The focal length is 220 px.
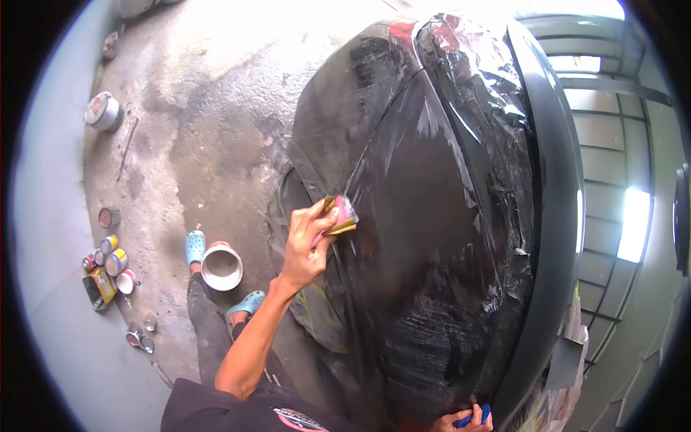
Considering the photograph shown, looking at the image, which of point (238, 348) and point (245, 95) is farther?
point (245, 95)

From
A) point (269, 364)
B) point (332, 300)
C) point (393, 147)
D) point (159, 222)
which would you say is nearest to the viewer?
point (393, 147)

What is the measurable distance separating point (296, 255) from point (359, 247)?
104 mm

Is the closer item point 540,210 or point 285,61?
point 540,210

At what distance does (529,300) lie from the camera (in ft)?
0.712

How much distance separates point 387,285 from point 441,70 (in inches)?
12.76

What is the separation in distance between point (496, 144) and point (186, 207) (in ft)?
3.742

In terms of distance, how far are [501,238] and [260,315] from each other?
376mm

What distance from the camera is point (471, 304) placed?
0.804ft

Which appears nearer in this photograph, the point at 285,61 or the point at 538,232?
the point at 538,232

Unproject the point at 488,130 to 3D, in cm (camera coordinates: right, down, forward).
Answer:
(16.0, -10.5, 20.9)

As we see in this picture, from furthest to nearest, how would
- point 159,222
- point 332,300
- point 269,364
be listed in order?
1. point 159,222
2. point 269,364
3. point 332,300

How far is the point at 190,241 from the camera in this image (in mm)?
827

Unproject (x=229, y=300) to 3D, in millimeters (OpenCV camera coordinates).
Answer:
(-640, 418, 985)

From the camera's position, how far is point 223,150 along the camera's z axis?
0.911 m

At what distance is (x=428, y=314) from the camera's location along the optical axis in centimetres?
28.3

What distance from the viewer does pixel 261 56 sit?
2.878 feet

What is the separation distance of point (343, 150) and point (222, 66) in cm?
100.6

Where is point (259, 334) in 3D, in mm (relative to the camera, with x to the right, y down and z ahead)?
(-156, 192, 315)

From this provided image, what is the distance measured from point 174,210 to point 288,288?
874 mm

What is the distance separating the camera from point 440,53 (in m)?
0.226

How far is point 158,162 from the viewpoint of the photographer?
0.714 meters

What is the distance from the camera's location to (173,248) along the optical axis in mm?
827
